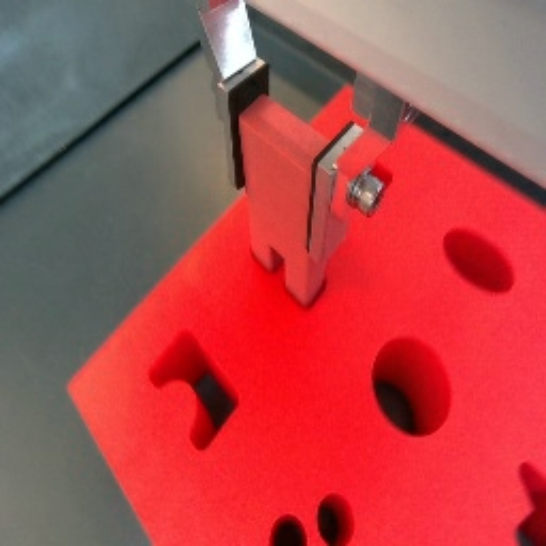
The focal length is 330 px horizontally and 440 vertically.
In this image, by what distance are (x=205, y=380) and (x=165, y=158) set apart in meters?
0.161

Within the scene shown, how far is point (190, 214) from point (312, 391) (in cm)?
15.6

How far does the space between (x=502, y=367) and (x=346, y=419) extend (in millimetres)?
76

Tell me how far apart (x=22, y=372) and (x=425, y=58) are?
0.842ft

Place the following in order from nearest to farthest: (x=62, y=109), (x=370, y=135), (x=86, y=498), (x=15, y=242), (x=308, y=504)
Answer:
(x=370, y=135) → (x=308, y=504) → (x=86, y=498) → (x=15, y=242) → (x=62, y=109)

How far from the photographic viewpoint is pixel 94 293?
0.238 meters

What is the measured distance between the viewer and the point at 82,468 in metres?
0.191

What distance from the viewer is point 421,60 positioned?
68 mm

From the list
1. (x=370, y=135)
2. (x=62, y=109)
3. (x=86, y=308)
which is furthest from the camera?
(x=62, y=109)

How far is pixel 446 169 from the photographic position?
7.98 inches

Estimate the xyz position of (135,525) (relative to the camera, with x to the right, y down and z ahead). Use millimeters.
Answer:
(-71, 102, 178)

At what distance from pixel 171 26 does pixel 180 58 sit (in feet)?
0.079

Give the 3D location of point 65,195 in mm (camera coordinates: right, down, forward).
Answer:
(-171, -49, 280)

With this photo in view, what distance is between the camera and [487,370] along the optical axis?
15.3cm

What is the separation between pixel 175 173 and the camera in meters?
0.283

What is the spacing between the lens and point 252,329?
16.7cm

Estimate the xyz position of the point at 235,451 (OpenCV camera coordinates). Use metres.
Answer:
(-0.014, 0.058, 0.144)

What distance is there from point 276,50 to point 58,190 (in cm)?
23.4

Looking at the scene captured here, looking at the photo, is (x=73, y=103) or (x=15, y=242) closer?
(x=15, y=242)

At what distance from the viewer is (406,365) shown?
176 millimetres

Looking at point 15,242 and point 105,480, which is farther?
point 15,242

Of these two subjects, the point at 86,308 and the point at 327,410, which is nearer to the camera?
the point at 327,410

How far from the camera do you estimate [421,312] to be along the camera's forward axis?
166 millimetres
